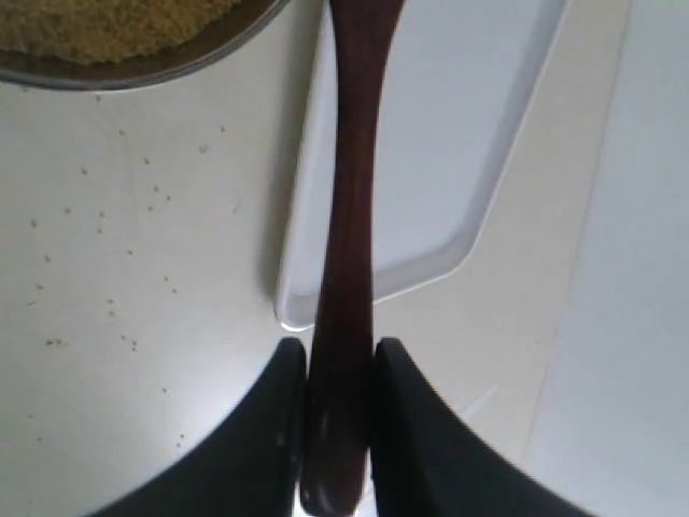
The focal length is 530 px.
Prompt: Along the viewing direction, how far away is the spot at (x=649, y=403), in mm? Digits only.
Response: 651

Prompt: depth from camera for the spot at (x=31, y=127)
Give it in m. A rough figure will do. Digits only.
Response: 0.19

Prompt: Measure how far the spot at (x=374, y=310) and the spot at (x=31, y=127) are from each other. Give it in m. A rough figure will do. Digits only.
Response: 0.27

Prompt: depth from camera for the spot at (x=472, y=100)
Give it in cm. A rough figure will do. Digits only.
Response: 35

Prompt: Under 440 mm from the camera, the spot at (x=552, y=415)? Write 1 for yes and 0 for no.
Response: 0

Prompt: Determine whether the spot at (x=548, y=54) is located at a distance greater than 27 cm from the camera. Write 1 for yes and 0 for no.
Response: 1

